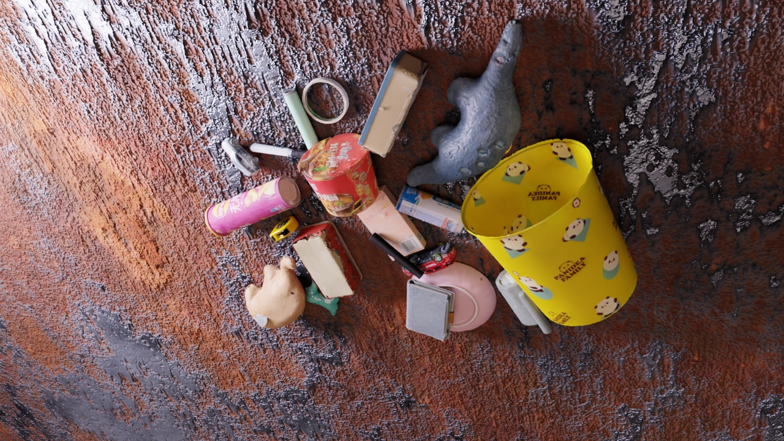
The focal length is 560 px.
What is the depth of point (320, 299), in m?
1.297
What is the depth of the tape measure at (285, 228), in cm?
120.1
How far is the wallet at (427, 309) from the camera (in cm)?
119.1
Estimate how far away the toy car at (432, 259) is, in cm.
115.7
